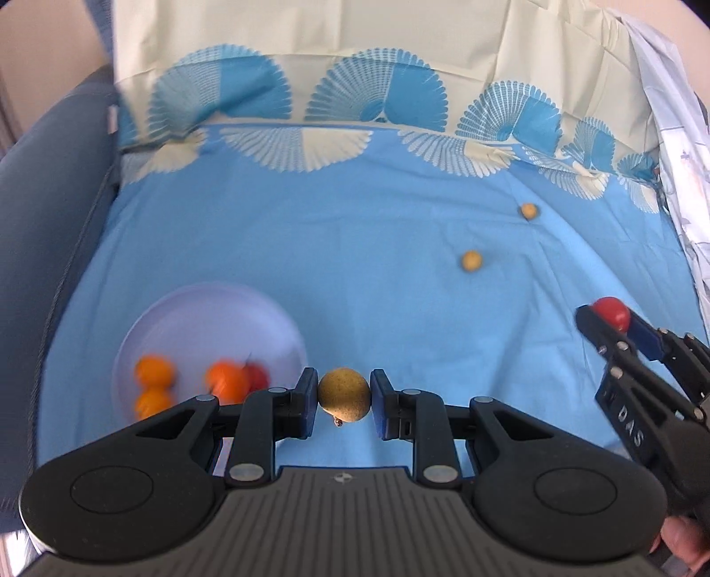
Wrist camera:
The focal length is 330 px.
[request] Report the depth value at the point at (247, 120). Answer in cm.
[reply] 49.3 cm.
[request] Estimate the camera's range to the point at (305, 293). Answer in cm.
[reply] 36.1 cm.
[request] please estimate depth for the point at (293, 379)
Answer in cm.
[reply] 29.1 cm.
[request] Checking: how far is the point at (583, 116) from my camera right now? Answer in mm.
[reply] 537 mm.
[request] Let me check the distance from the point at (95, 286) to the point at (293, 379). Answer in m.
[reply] 0.270 m.
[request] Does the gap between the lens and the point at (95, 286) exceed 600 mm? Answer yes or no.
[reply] No.
